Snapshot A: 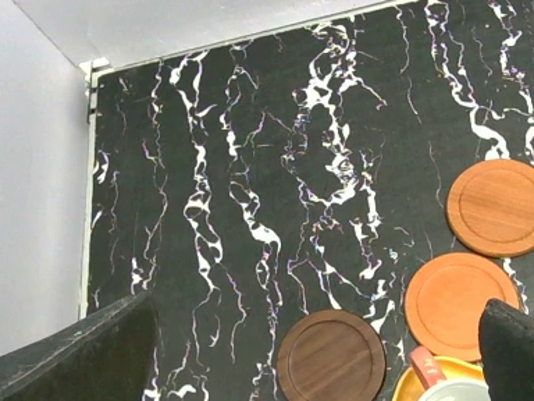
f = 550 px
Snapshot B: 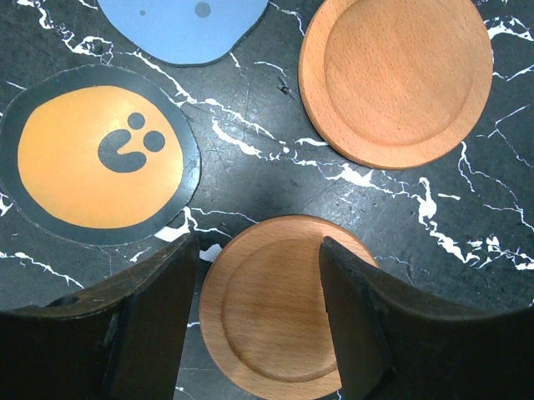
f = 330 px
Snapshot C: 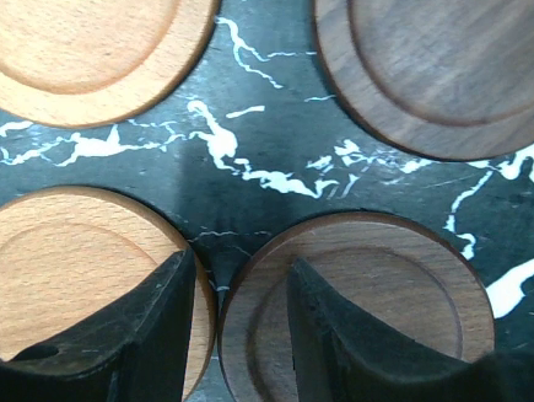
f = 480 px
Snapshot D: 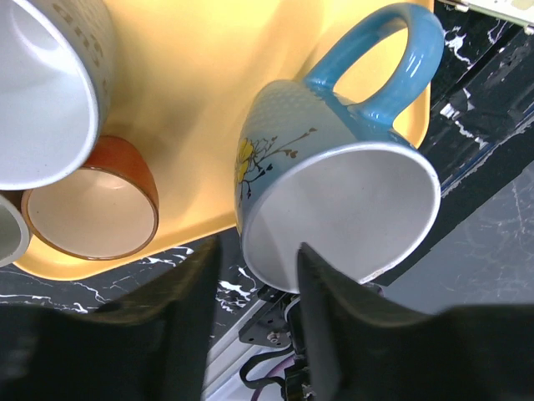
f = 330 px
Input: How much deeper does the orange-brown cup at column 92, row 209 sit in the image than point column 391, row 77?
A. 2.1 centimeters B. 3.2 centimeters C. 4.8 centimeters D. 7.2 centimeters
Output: D.
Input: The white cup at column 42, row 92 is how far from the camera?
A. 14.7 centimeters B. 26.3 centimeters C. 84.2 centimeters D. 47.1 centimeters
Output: A.
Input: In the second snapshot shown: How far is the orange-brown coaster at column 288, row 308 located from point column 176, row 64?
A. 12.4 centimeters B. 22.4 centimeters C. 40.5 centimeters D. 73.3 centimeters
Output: A.
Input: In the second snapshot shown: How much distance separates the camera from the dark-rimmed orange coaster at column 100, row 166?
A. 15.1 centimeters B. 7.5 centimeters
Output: A.
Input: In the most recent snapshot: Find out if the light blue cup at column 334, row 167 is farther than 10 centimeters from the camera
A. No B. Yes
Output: B.
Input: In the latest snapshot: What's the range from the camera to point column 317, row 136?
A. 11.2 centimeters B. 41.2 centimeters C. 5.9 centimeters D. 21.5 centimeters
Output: A.
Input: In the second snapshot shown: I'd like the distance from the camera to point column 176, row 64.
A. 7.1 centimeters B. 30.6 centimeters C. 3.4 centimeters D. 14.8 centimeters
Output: D.
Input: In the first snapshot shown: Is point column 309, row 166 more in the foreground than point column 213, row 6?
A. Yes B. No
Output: A.
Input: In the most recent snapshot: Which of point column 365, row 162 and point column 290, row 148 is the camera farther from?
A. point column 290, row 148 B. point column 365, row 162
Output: B.
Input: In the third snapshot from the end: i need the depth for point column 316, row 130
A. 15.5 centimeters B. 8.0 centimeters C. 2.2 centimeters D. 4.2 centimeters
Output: A.
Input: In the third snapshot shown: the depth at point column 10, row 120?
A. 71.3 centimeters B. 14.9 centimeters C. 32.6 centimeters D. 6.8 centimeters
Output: B.
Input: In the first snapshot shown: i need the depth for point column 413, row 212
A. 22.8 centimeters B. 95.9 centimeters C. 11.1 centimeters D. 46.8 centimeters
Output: D.
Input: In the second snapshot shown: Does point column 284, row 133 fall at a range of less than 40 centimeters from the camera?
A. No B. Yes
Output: B.
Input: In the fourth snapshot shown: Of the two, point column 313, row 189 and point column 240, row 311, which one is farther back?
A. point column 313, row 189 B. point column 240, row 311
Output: B.
